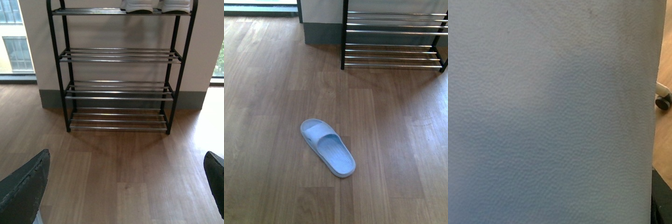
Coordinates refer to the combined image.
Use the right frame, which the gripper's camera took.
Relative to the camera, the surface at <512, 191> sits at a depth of 6 cm.
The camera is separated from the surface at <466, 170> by 6 cm.
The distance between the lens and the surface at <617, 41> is 6 cm.
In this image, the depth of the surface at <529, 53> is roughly 6 cm.
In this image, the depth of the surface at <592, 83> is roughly 6 cm.
